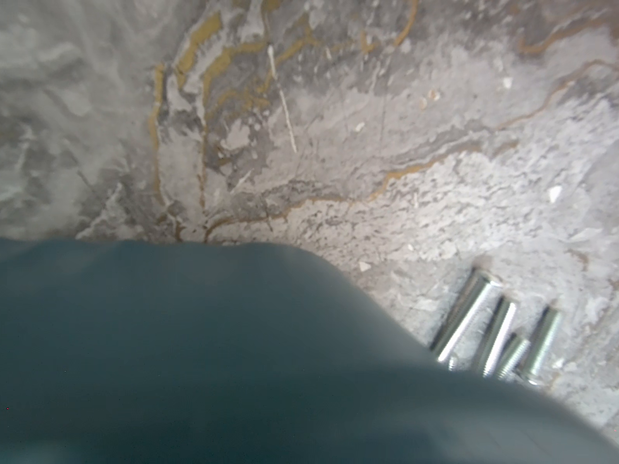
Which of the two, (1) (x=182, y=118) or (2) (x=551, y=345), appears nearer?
(1) (x=182, y=118)

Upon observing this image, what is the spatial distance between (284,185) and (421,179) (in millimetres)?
47

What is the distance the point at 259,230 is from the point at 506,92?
8.9 cm

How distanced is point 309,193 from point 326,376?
4.8 cm

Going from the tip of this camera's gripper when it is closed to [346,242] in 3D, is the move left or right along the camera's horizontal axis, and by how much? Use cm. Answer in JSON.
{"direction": "right", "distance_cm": 2.4}

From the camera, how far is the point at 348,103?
0.255 ft

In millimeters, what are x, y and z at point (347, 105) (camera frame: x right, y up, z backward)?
(11, 35, -78)

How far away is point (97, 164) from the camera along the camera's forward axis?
0.063 meters

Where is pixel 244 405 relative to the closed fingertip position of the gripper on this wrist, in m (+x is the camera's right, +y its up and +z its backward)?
(-0.004, 0.012, 0.036)

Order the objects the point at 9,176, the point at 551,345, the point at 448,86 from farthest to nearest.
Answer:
1. the point at 551,345
2. the point at 448,86
3. the point at 9,176

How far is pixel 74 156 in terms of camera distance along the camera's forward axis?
61mm

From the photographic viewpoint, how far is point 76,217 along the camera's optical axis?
0.065 meters

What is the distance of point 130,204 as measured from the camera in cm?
6.8

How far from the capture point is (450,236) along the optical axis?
0.337 ft

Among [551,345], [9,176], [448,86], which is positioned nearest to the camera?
[9,176]

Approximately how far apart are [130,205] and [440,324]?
121 mm

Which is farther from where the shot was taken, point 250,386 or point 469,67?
point 469,67

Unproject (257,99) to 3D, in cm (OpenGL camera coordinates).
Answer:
(-1.5, 3.4, -7.0)

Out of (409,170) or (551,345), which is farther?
(551,345)

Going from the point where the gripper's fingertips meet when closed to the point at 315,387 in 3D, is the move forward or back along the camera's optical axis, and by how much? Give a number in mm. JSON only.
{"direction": "back", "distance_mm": 31}

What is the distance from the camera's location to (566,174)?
0.356ft

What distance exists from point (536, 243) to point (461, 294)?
1.36 inches

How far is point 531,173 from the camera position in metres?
0.104

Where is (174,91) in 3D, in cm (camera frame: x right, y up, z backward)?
(-3.6, 3.5, -6.4)

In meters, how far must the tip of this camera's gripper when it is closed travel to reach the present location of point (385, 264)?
0.055

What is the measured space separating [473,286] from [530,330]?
0.043 m

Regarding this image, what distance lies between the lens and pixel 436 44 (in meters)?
0.080
